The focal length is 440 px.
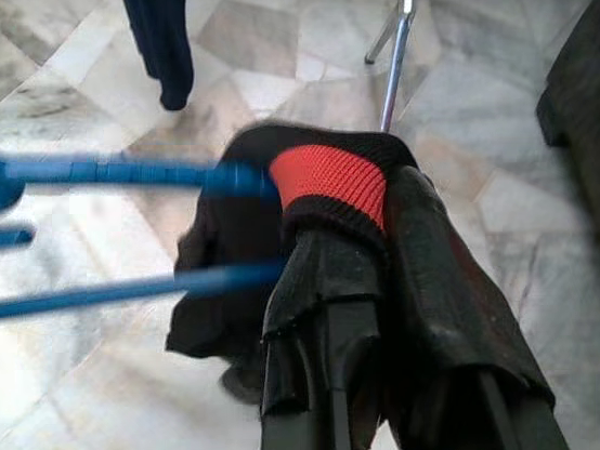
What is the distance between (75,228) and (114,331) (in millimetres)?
230

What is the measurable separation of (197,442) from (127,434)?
0.381ft

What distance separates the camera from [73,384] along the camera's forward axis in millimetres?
748

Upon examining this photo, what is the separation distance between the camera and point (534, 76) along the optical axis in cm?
113.8

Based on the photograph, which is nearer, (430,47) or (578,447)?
(578,447)

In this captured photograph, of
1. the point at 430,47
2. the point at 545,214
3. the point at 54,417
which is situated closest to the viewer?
the point at 54,417

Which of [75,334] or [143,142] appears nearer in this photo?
[75,334]

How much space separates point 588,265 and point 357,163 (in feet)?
3.319

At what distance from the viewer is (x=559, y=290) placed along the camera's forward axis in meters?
0.875

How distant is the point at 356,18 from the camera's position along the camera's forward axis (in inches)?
47.25

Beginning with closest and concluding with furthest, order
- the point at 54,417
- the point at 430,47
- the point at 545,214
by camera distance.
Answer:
the point at 54,417 → the point at 545,214 → the point at 430,47

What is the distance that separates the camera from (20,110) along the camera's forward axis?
98.8 centimetres

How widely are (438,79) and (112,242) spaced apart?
863 millimetres

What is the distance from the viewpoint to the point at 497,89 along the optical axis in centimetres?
110.4

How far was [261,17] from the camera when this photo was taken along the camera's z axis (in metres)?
1.173

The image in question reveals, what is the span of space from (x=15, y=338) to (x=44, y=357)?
68 mm

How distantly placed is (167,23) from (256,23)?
1.635ft

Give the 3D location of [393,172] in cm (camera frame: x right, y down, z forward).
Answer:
(1.7, -0.9, 7.8)

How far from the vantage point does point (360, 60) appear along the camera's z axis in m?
1.125

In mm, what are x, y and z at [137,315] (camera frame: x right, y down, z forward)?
(-298, 164, 802)

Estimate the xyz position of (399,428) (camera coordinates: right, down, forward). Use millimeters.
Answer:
(16, 33, 73)

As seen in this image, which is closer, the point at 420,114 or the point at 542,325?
the point at 542,325

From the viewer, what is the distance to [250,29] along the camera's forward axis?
3.774 ft
